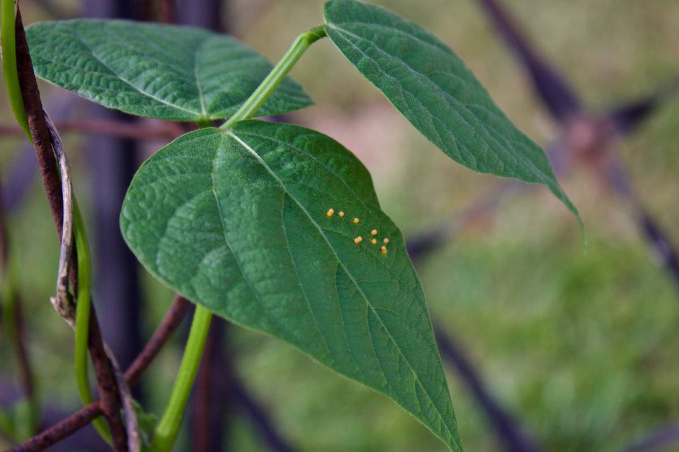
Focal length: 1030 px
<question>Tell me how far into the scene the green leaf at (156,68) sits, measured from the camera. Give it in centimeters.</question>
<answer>28.3 centimeters</answer>
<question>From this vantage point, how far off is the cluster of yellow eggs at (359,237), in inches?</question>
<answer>9.7 inches</answer>
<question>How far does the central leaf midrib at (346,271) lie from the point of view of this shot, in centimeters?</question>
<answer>23.9 centimeters</answer>
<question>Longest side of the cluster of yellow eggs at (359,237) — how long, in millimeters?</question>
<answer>16 millimeters</answer>
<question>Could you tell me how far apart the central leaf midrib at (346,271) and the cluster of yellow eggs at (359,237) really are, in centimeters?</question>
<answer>1.0 centimeters</answer>
